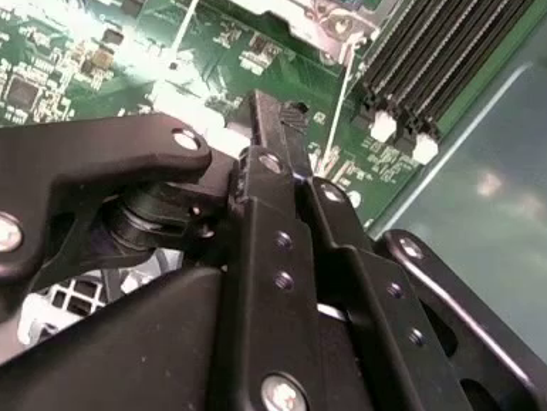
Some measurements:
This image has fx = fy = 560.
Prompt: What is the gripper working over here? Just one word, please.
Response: Motherboard

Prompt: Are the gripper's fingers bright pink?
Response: No, they are black.

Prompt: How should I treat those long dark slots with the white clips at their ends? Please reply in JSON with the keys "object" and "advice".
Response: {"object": "long dark slots with white end clips", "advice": "Work the clips gently, and avoid touching the contacts or forcing anything into the slots."}

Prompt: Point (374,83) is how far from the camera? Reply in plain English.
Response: Close to 22.1 cm.

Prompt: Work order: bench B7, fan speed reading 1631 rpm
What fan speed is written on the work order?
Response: The fan speed is written as 1631 rpm.

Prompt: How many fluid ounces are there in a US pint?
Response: 16 US fluid ounces

